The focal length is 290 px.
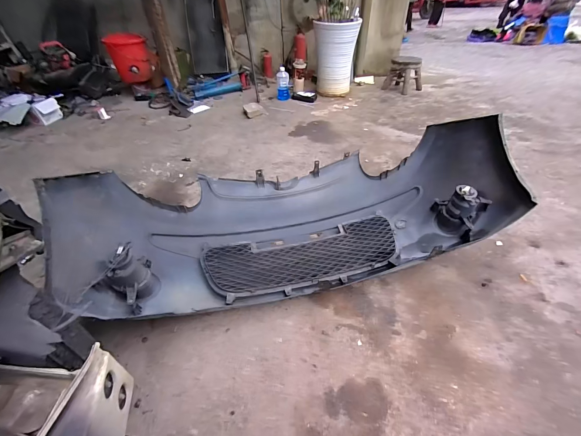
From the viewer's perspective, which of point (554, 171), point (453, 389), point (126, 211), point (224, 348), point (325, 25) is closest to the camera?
point (453, 389)

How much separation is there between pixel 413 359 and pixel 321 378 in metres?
0.287

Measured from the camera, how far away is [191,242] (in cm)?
126.7

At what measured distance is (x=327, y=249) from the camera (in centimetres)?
118.9

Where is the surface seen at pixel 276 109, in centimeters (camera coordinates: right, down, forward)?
(-12.4, -94.6, 253.2)

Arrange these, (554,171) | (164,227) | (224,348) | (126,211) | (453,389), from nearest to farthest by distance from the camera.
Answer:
(453,389)
(224,348)
(126,211)
(164,227)
(554,171)

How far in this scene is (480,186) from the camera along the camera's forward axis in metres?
1.139

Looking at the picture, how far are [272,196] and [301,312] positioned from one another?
56.9 centimetres

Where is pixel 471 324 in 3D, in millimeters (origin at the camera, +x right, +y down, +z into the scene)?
(594, 351, 956)

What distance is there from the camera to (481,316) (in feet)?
3.212

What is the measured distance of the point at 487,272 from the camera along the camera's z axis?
1.110 meters

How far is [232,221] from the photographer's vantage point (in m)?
1.338

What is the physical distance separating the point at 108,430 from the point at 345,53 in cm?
285.0

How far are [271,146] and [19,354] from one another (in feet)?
5.664

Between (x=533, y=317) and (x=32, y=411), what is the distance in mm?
1271

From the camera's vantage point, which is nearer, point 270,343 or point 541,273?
point 270,343

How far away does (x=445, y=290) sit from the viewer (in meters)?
1.057

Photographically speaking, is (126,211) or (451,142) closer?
(126,211)

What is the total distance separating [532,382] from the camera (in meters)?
0.803

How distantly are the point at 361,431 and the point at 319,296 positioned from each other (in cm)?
41.3

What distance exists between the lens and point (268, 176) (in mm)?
1722

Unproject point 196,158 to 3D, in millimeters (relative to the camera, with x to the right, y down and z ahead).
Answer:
(-645, -407, 1993)

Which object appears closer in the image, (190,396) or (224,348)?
(190,396)
